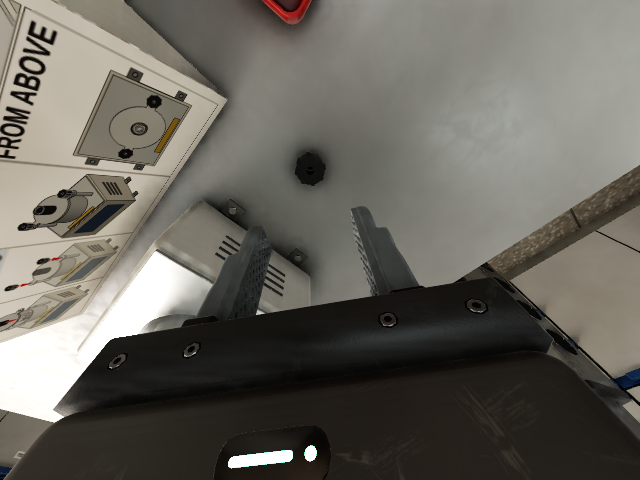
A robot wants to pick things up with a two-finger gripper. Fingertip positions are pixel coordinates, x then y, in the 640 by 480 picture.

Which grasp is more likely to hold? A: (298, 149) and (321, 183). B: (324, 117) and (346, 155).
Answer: A

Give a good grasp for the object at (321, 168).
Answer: [[287, 166], [334, 166]]

